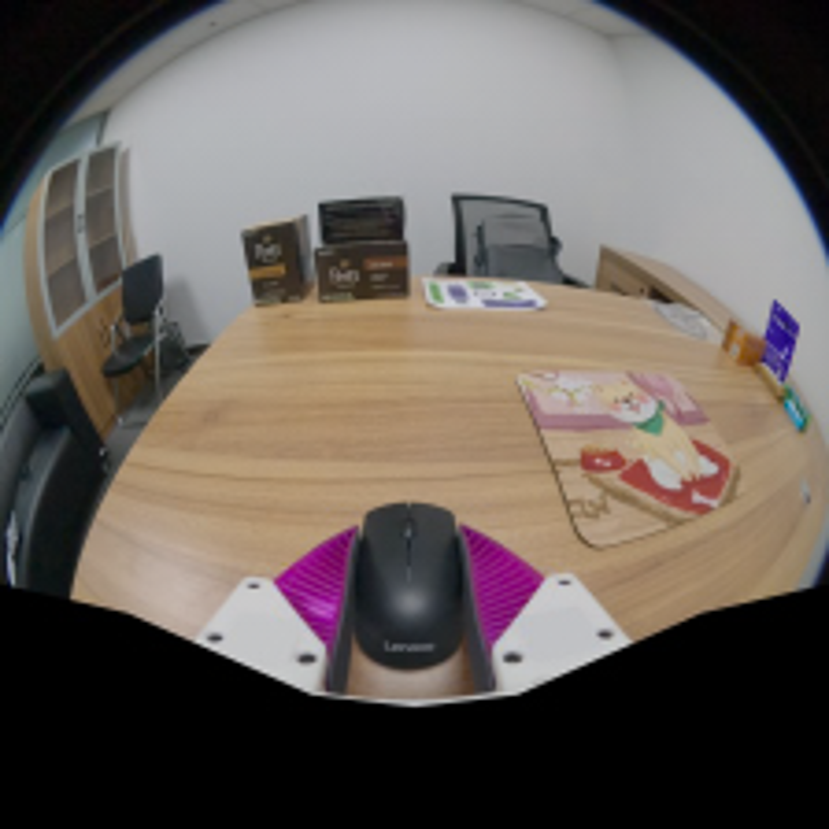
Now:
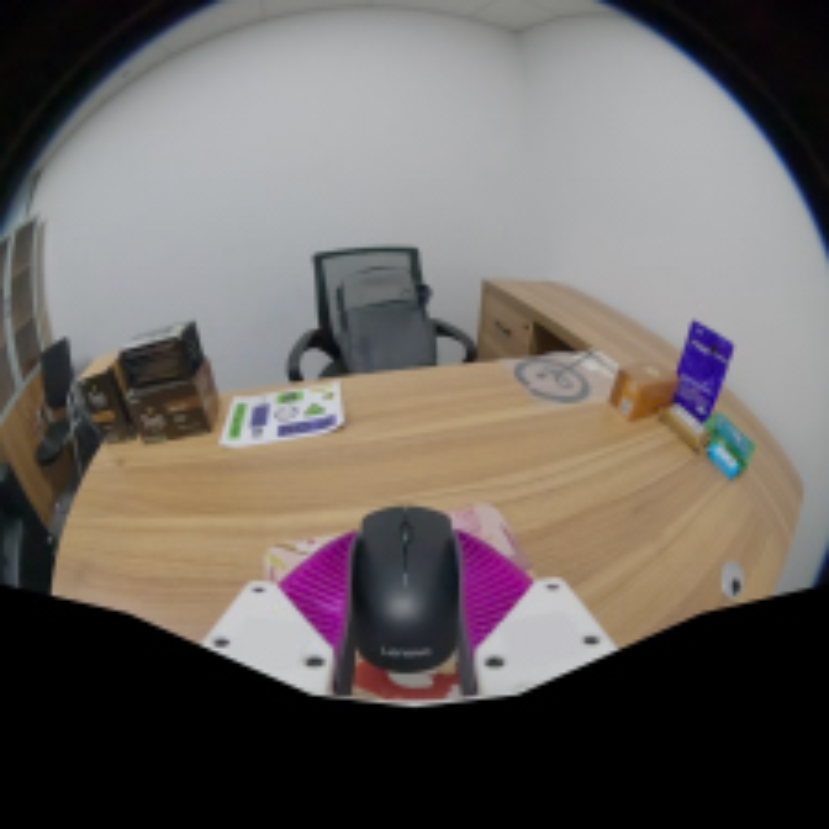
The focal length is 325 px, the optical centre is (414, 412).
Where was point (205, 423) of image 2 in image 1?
[404, 287]
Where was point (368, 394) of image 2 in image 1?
[551, 294]
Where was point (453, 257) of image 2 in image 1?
[570, 222]
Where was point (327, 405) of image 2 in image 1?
[521, 295]
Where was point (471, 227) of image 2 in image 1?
[587, 198]
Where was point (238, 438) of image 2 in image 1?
[443, 302]
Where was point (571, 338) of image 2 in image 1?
[683, 301]
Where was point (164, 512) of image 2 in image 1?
[371, 346]
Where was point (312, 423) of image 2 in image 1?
[514, 303]
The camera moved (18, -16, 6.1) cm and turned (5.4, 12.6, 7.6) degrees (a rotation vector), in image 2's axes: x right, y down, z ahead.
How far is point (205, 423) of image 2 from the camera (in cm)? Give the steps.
Same point in image 1: (404, 287)
Lens distortion: too large to triangulate
Estimated depth ≈ 42.8 cm
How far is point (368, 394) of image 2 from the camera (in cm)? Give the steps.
Same point in image 1: (551, 294)
Lens distortion: too large to triangulate
Estimated depth ≈ 53.9 cm
